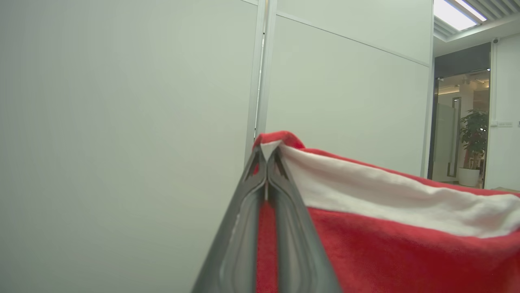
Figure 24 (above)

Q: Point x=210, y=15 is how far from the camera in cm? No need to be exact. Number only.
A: 57
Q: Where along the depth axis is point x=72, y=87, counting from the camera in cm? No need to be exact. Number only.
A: 45
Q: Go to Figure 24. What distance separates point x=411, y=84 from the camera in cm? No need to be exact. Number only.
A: 95
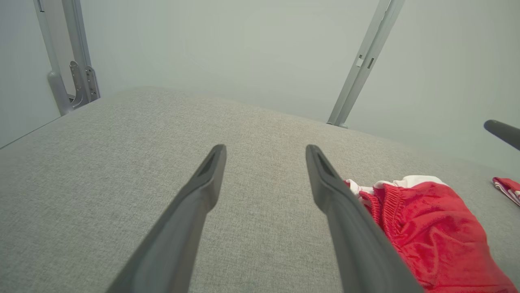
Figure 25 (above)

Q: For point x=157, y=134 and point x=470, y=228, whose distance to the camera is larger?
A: point x=157, y=134
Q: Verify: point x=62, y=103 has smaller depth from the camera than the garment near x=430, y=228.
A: no
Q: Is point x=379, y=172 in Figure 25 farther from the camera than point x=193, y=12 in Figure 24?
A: no
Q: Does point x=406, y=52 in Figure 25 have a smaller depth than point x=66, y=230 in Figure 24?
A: no
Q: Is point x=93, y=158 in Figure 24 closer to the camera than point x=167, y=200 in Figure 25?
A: no
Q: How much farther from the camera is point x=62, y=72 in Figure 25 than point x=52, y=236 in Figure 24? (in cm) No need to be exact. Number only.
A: 18
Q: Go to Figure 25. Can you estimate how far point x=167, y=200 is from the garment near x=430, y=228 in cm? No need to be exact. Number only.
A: 26
